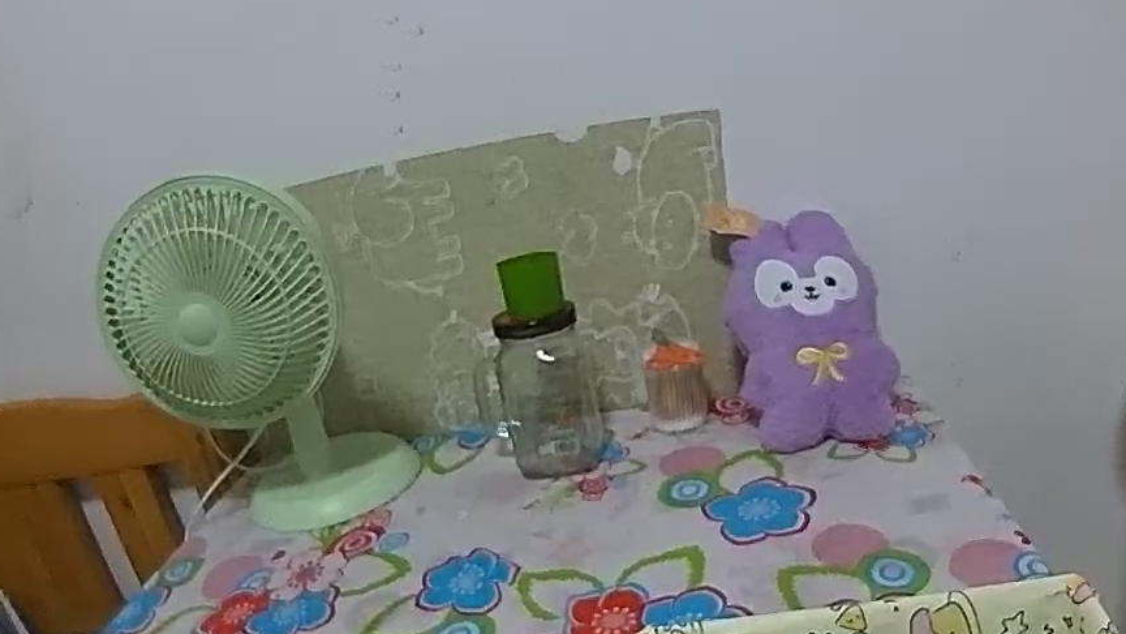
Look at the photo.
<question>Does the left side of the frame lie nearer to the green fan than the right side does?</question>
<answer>yes</answer>
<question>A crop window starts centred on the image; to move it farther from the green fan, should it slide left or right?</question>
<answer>right</answer>
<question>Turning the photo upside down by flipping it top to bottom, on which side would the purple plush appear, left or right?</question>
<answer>right</answer>
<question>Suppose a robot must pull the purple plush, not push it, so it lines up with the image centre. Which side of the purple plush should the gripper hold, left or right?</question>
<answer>left</answer>
